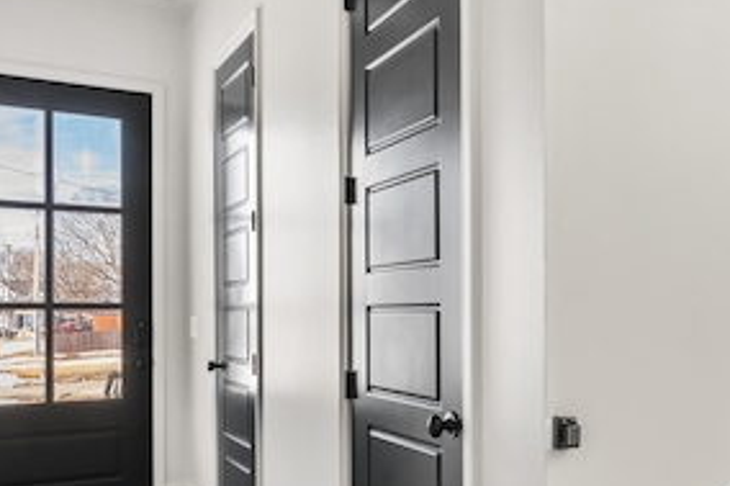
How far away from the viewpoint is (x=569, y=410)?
1.56m

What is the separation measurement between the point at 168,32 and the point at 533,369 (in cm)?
373

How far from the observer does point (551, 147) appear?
1.58 metres

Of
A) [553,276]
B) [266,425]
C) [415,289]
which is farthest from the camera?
[266,425]

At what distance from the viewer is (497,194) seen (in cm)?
173

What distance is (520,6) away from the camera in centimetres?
167

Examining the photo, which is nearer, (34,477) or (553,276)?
(553,276)

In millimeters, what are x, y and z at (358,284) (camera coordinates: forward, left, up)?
(2412, 10, -134)

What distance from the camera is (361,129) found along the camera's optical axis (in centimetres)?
243

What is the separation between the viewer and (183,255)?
4555mm

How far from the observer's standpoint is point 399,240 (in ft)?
7.05

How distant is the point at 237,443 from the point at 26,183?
1.86m

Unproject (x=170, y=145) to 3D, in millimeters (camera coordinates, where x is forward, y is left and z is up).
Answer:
(4571, 1090, 549)

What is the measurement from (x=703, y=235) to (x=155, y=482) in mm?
3585

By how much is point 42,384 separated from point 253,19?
2.27 metres

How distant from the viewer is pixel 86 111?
4450 millimetres

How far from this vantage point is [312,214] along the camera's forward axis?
274 centimetres

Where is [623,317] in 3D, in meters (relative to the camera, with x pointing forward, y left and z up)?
(1.64, -0.58, -0.17)

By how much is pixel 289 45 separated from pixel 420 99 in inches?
43.2

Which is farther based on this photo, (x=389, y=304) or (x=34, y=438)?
(x=34, y=438)

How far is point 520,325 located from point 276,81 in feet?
6.11

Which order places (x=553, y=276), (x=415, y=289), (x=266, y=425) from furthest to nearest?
(x=266, y=425)
(x=415, y=289)
(x=553, y=276)

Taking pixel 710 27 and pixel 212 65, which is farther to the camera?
pixel 212 65
